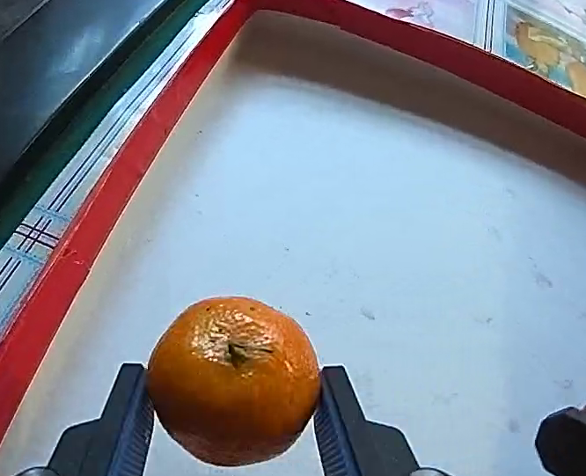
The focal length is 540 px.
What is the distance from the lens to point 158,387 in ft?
0.321

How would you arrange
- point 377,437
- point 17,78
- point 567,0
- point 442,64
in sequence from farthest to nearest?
point 567,0, point 442,64, point 17,78, point 377,437

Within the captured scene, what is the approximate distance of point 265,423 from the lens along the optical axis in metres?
0.094

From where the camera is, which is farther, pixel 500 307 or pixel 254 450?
pixel 500 307

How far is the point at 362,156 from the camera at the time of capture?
0.214 meters

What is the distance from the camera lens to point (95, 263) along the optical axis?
16.3 cm

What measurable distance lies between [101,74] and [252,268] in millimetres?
114

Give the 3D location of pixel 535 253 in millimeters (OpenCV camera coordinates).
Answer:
(98, 6, 203)

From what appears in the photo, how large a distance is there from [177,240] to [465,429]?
112 mm

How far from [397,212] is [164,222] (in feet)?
0.280

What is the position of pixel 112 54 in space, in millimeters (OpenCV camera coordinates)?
(-79, -82, 223)

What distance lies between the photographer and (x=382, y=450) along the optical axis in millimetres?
86

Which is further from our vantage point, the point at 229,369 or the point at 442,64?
the point at 442,64

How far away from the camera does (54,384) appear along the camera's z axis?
14.1 centimetres

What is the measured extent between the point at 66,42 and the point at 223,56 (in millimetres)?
76

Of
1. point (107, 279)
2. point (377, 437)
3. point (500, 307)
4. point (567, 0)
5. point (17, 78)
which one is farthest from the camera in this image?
point (567, 0)

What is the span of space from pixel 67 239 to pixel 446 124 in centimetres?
16.9

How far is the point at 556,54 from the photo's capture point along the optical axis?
0.985ft

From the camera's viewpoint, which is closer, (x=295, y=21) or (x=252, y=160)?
(x=252, y=160)

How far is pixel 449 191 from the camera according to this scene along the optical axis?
212 millimetres

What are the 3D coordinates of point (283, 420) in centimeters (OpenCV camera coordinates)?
(-0.1, 3.4, 9.7)

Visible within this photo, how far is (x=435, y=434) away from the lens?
0.155m

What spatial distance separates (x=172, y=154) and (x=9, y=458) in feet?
0.392
